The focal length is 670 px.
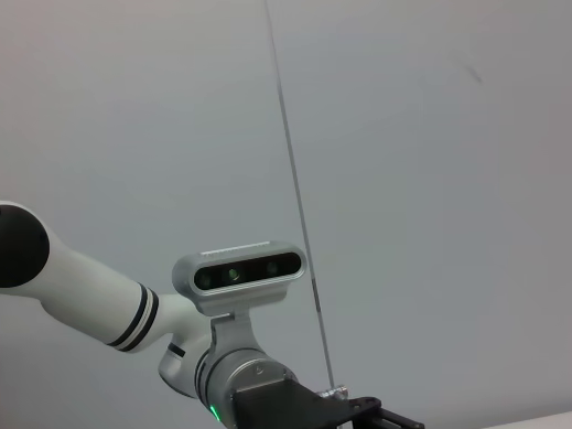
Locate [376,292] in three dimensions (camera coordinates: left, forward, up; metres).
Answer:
(-0.113, 0.832, -0.098)

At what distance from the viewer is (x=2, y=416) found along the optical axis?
809 millimetres

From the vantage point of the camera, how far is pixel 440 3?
83.8 centimetres

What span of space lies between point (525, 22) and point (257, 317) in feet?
1.611

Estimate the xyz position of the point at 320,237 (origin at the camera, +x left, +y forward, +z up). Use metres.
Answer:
(-0.043, 0.831, -0.029)

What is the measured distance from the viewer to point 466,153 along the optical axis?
83.6 centimetres

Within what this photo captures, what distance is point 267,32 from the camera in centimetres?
83.3

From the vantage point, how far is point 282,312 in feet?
2.720

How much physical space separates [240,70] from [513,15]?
341mm

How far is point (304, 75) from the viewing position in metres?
0.833

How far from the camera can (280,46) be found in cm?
83.3

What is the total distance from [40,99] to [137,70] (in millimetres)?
124

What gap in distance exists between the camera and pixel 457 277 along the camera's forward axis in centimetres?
83.4

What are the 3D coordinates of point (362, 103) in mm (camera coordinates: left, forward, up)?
(-94, 834, 138)

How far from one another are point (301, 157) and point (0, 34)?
1.305ft

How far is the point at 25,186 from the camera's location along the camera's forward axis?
0.821 metres

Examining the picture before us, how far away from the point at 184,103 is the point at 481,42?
37.3 cm

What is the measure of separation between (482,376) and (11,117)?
0.662m
